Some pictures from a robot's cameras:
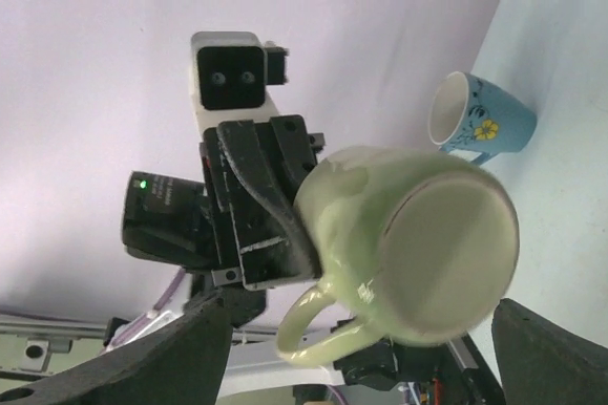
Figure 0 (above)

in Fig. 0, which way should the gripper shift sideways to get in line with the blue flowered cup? right
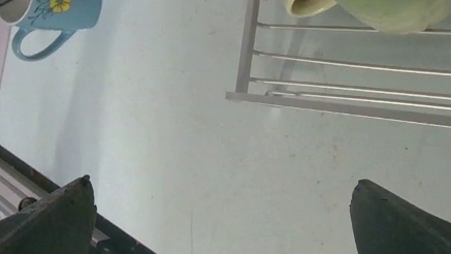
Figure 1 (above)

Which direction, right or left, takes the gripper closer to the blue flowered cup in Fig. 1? left
